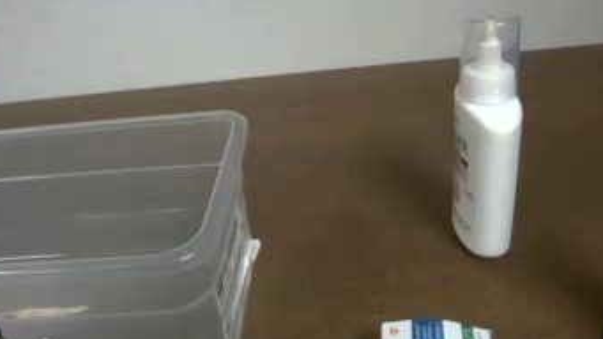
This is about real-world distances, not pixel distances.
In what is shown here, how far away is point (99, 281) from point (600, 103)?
17.04 inches

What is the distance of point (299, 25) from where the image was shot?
23.42 inches

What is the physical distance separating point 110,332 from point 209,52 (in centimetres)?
40.6

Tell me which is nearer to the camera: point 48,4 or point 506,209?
point 506,209

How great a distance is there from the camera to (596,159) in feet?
1.385

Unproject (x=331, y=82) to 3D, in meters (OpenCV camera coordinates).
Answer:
(0.031, -0.091, 0.591)

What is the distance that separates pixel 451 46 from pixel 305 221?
0.301 metres

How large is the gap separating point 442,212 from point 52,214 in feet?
0.869

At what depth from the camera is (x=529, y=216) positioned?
14.93 inches

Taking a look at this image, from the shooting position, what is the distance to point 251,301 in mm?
343

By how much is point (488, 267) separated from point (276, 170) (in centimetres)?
18.4

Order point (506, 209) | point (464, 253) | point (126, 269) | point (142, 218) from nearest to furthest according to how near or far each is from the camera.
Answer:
point (126, 269) → point (506, 209) → point (464, 253) → point (142, 218)

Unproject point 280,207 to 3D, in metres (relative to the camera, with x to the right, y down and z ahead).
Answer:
(-0.016, 0.027, 0.418)

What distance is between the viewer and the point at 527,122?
1.572 ft

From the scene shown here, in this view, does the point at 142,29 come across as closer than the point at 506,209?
No

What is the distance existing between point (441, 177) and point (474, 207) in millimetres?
96

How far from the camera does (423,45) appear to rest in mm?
601

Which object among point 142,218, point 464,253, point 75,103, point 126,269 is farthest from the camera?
point 75,103

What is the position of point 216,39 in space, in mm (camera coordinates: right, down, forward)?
(-91, -140, 607)

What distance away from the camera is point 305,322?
1.067ft

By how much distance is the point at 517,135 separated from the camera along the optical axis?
0.307 metres

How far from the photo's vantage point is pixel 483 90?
304 millimetres

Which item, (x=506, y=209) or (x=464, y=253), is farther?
(x=464, y=253)
